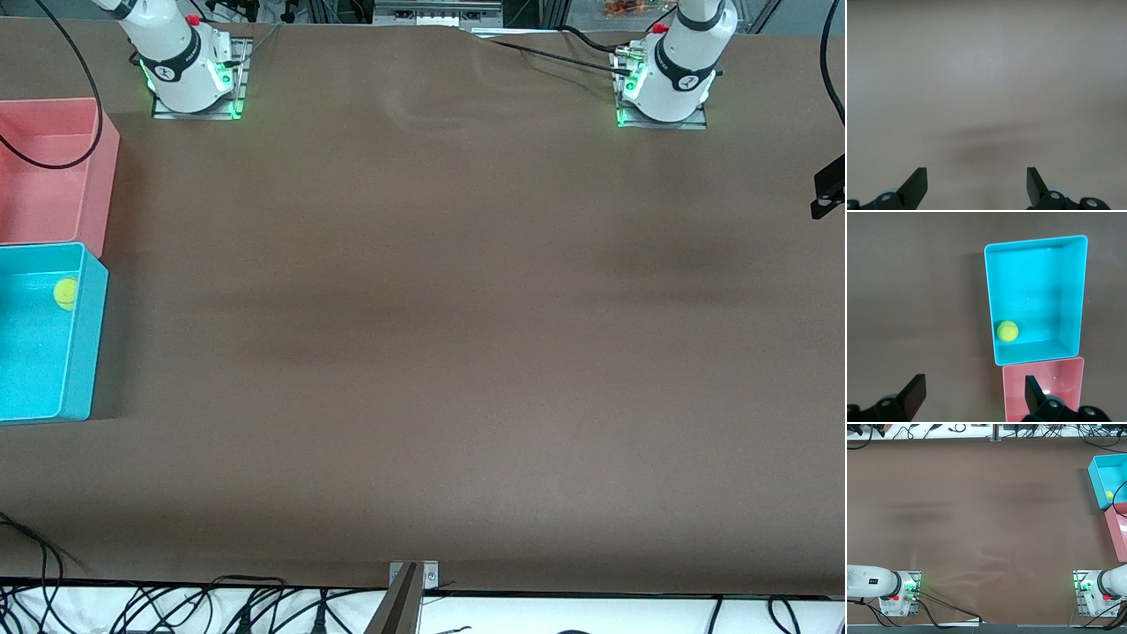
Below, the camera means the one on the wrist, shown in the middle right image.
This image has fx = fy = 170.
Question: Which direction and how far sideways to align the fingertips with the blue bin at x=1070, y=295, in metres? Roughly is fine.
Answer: 0.24 metres right, more or less.

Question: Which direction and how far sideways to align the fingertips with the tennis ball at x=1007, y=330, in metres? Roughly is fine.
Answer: 0.07 metres right, more or less.

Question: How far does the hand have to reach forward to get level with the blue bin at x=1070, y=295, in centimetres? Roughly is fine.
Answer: Around 32 centimetres to go.

